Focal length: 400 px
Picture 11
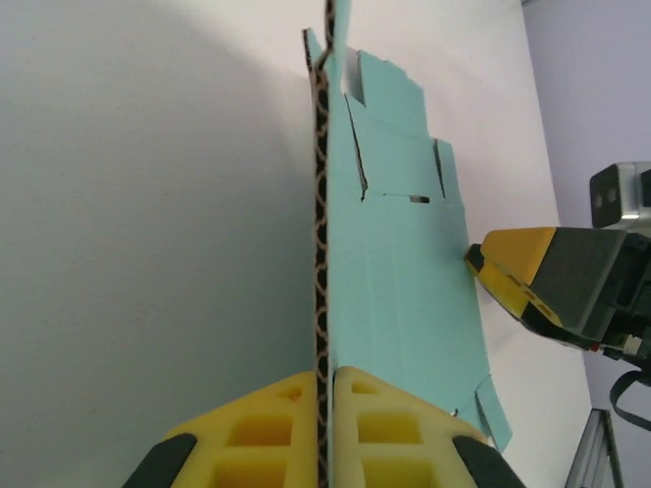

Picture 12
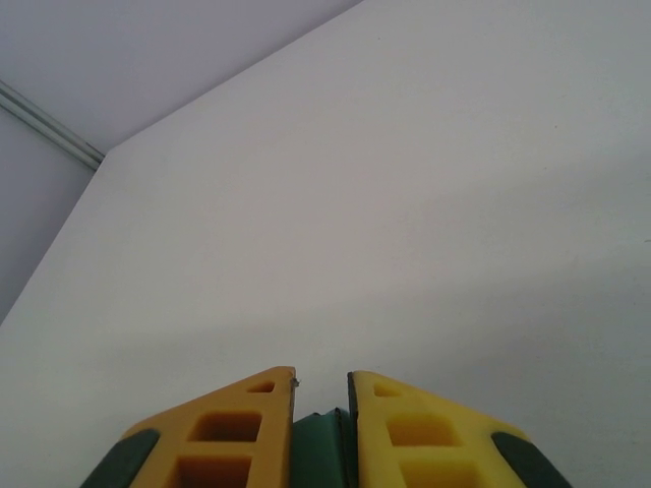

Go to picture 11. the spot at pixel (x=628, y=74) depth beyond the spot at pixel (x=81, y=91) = 461mm
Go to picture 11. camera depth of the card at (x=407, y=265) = 239mm
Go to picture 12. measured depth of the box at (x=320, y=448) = 74mm
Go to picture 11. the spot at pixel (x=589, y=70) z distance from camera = 611mm
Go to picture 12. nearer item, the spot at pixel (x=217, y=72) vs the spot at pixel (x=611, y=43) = the spot at pixel (x=611, y=43)
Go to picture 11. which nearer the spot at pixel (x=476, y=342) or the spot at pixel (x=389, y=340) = the spot at pixel (x=389, y=340)
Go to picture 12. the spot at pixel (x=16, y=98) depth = 658mm
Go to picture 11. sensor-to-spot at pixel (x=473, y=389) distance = 285mm
